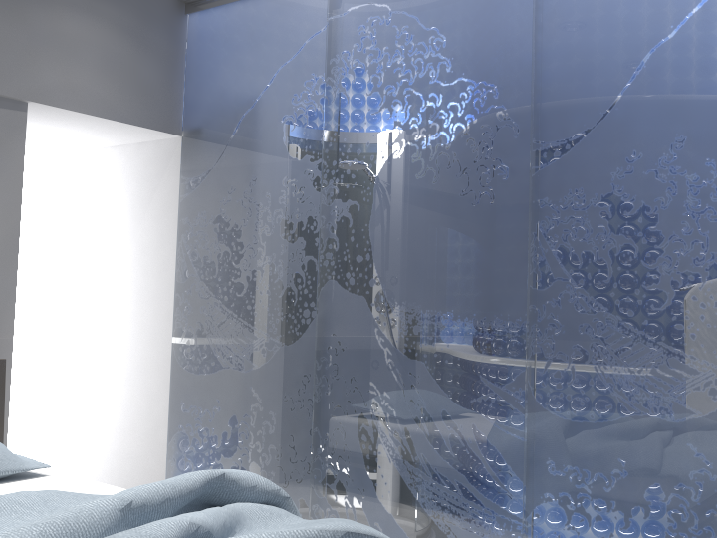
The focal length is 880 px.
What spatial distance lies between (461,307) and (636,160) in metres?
0.90

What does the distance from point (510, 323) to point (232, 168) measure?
5.77ft

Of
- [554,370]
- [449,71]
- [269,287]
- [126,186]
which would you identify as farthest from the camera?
[126,186]

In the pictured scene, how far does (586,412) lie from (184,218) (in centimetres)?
241

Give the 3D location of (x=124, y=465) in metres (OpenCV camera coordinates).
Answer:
(-1.31, 1.11, 4.94)

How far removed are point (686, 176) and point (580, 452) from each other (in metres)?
1.05

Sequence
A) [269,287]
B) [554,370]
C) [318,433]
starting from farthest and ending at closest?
[269,287] > [318,433] > [554,370]

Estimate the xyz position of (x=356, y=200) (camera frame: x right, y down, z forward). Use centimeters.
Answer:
(-1, -31, 399)

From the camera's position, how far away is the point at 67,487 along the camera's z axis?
122 inches

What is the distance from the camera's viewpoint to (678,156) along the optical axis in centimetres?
312

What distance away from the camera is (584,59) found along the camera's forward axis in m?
3.35

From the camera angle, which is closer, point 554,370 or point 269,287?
point 554,370

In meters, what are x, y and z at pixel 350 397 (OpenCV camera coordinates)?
(-0.04, 0.57, 3.95)

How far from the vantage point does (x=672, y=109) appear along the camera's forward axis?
314 cm

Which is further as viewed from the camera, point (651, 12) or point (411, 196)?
point (411, 196)

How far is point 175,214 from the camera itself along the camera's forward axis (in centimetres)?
479

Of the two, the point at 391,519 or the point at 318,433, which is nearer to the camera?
the point at 391,519

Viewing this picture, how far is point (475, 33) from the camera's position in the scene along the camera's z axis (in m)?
3.66

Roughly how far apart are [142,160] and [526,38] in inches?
95.4

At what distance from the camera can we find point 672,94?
3.15 meters

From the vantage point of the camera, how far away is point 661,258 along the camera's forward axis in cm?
314

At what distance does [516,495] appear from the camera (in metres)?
3.45

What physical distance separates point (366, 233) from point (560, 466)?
129cm
